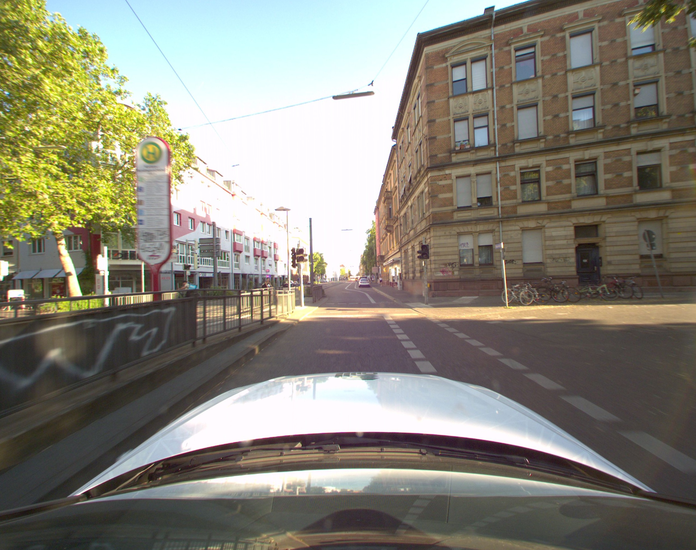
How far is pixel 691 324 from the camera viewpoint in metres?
6.59

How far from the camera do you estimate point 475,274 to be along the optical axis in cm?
1655

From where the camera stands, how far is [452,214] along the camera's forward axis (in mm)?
16805

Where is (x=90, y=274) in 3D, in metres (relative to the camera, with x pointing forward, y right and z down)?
(22.56, -22.71, 0.06)

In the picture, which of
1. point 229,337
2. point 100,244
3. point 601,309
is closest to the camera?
point 229,337

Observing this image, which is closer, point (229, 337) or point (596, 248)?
point (229, 337)

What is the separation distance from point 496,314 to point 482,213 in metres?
9.12

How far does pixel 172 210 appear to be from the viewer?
4.02 meters

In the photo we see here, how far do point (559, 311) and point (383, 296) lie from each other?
13.4 m

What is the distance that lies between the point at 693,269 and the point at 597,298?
637 centimetres

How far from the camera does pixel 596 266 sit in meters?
15.1

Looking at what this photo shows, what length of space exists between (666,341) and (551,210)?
12.4m

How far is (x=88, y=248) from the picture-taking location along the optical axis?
2276 cm

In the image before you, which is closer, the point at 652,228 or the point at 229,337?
the point at 229,337

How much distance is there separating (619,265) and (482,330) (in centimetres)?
1367

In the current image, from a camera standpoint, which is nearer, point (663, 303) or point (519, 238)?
point (663, 303)

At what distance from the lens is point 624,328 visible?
6.49m

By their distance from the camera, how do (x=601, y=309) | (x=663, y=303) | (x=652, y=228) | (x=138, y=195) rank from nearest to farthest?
1. (x=138, y=195)
2. (x=601, y=309)
3. (x=663, y=303)
4. (x=652, y=228)

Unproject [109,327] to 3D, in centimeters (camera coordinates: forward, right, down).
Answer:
(284, -265, 58)

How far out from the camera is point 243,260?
4549 centimetres

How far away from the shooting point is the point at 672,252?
45.0 ft

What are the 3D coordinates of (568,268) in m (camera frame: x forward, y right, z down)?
(15.03, 12.45, -0.25)

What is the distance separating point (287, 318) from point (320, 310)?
2.91 m
